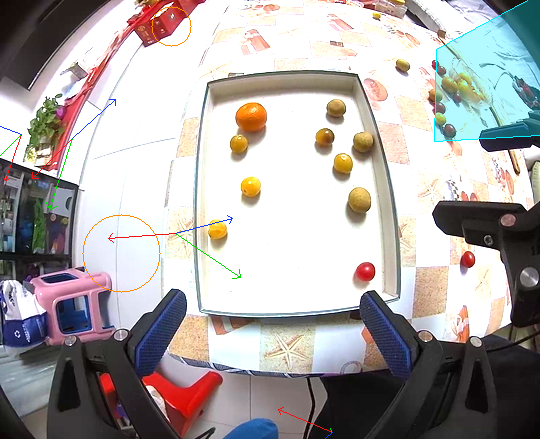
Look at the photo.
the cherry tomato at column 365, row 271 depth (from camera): 20.1 centimetres
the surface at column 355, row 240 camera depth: 21.8 centimetres
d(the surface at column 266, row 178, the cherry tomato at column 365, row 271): 14.8 centimetres
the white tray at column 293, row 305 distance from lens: 20.8 centimetres
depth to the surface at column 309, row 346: 21.0 centimetres
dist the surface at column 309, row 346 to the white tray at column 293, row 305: 5.8 centimetres
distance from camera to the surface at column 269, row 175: 23.1 centimetres
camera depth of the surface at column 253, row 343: 21.5 centimetres
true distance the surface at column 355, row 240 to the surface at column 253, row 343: 16.5 centimetres
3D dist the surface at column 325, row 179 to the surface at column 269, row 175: 6.4 centimetres
